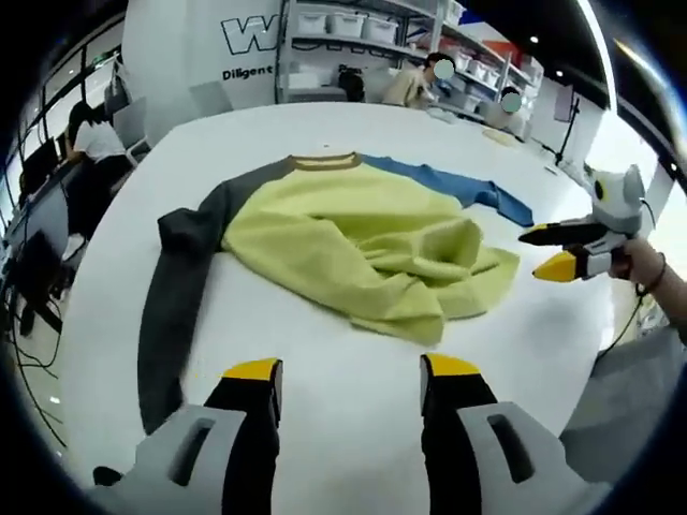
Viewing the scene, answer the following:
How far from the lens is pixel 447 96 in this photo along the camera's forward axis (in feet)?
8.426

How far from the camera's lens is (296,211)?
0.840ft

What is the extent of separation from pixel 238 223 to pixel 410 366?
0.217 meters

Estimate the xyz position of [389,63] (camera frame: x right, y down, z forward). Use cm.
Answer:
(50.0, -240.4, 203.0)

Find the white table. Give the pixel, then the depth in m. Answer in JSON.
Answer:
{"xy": [322, 429], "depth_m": 0.119}

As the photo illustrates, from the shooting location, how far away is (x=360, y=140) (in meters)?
0.472

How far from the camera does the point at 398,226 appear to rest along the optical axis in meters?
0.217

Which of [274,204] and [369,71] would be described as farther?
[369,71]

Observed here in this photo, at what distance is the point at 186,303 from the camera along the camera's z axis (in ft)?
0.518

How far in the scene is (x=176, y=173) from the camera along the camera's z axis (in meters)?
0.326

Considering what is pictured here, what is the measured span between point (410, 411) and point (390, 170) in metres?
0.351

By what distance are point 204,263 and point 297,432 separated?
0.164 meters

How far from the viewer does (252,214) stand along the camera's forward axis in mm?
231

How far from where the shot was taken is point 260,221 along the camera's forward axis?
0.737 feet

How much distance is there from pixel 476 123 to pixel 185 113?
6.719 ft

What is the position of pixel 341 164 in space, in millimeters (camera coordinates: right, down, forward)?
(-11, -154, 356)

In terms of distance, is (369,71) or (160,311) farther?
(369,71)

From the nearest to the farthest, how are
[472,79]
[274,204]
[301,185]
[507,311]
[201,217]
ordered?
[507,311], [201,217], [274,204], [301,185], [472,79]
